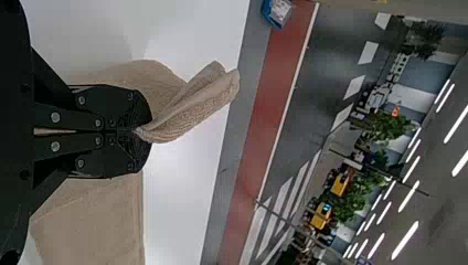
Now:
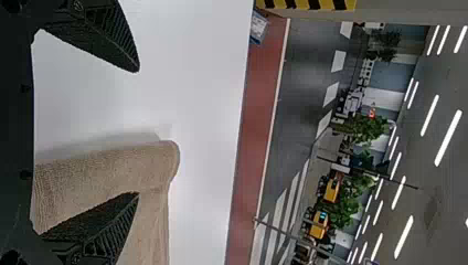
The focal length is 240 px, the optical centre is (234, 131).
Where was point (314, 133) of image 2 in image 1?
[329, 125]
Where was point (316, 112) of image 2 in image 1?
[335, 103]
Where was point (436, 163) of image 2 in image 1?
[453, 174]
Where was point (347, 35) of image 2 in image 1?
[382, 26]
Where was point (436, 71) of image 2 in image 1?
out of view
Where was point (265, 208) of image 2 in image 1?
[268, 191]
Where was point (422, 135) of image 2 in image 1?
[445, 141]
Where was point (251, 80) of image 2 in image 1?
[268, 64]
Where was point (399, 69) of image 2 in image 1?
[435, 68]
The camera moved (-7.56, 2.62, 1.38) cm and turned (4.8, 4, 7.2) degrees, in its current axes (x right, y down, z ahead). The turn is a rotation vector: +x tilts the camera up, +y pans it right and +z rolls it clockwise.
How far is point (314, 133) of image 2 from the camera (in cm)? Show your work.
In image 1: (329, 125)
Lens distortion: small
With the camera's turn undone = (329, 125) rotated by (-4.8, -4, -7.2) degrees = (310, 134)
Parallax in x = 310 - 314 = -4 px, too small to triangulate
Estimated depth: about 616.7 cm
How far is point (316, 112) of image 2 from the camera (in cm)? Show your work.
In image 1: (335, 103)
Lens distortion: small
With the camera's turn undone = (335, 103) rotated by (-4.8, -4, -7.2) degrees = (312, 113)
Parallax in x = 312 - 316 = -4 px, too small to triangulate
Estimated depth: about 576.7 cm
